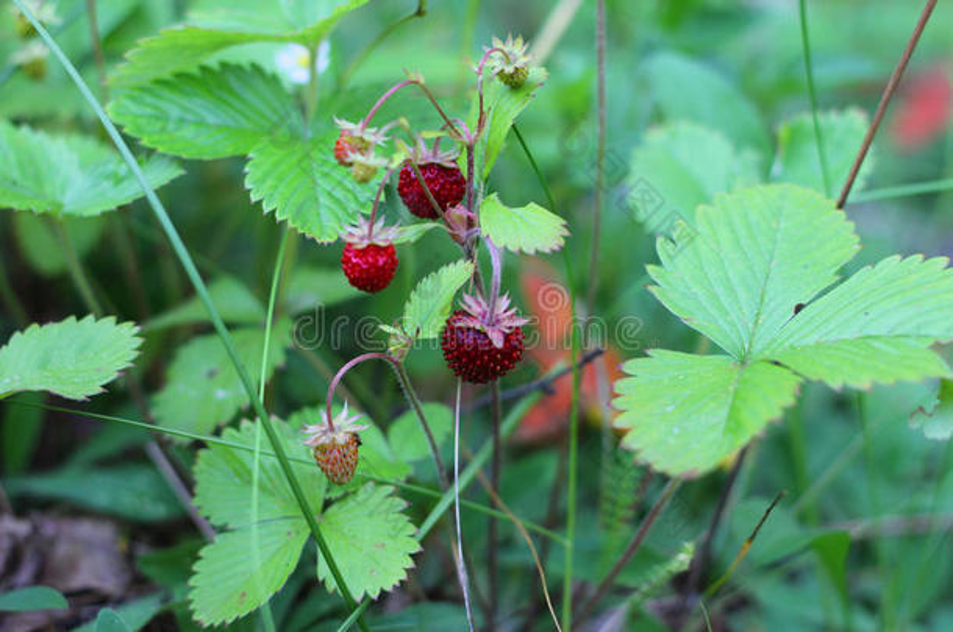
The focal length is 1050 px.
Question: How far away does the red wild strawberry at pixel (483, 340) sit from the point where this was shot? In centimetres, please.
Answer: The camera is 15.6 centimetres from the red wild strawberry at pixel (483, 340).

Question: Point (174, 136) further away than the unripe green strawberry at pixel (335, 445)?
Answer: Yes

Question: From where the camera sits, does point (111, 5) lie nearer than the calyx of strawberry at pixel (489, 317)?
Answer: No

Question: Looking at this photo, what's the depth of the green stem at pixel (422, 422)? In centimetres, please.
Answer: I'd estimate 16.9 centimetres.

Question: Give me the depth of the serrated green leaf at pixel (752, 262). In centimetres, please.
Answer: About 17.9 centimetres.

Question: Find the depth of point (42, 351). In centimetres, please.
Answer: I'd estimate 17.6 centimetres.

Question: Camera-to-point (870, 351) range? In centimetres, please.
Answer: Around 15.6 centimetres.

